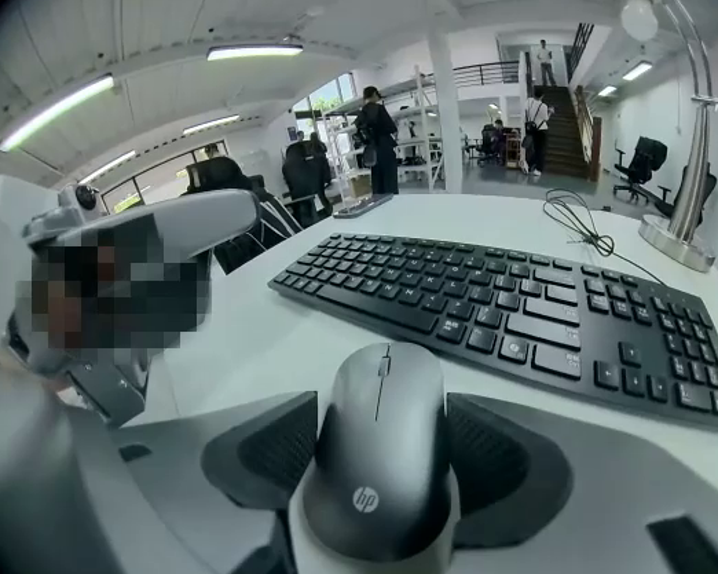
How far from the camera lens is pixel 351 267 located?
0.713 feet

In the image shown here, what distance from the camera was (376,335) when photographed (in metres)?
0.158

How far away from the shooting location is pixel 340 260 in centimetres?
23.7

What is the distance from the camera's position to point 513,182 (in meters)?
2.584

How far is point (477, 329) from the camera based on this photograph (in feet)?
0.378

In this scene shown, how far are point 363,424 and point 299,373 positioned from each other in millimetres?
84

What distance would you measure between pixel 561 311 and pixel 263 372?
0.226 meters

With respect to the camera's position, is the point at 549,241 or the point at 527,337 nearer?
the point at 527,337

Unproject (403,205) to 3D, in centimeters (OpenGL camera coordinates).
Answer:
(9.8, 18.4, -44.7)

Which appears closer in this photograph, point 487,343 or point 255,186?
point 487,343

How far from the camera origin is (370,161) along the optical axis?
2.391 m

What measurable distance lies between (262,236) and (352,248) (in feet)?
2.964

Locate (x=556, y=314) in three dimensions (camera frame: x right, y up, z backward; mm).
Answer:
(129, -18, -103)

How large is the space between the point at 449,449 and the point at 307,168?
2081 mm

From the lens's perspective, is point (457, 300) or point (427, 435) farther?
point (457, 300)

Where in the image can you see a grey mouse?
(378, 475)

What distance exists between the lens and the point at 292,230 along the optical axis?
3.737 feet

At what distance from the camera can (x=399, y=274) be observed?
18.2 cm
